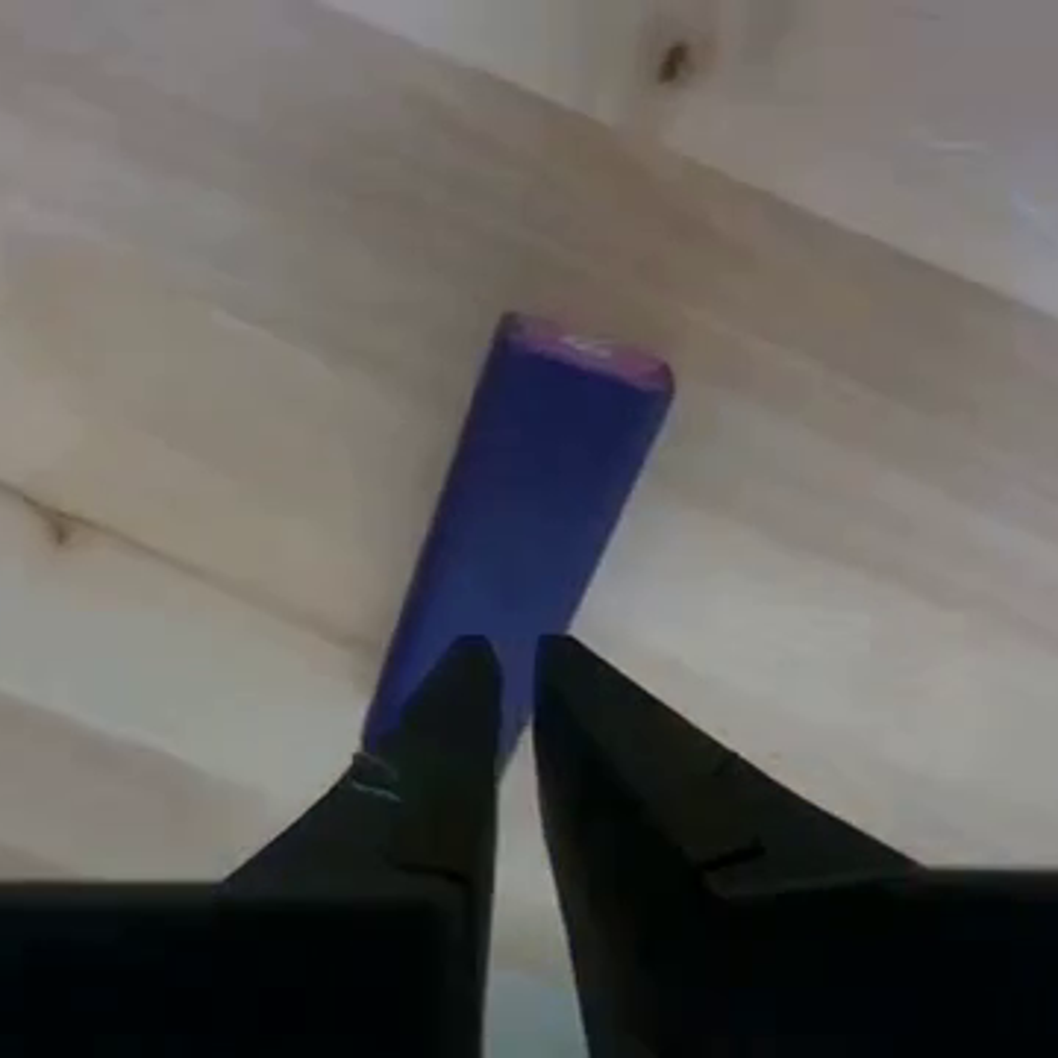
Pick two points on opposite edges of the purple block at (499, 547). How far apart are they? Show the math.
Actual span ≈ 2.4 cm
Edge pixels: (433, 525), (589, 578)
Span in pixels = sqrt((589 - 433)^2 + (578 - 525)^2) = 165 px
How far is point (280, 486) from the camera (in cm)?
15.6
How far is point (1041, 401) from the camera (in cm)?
12.9
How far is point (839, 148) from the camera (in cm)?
11.9
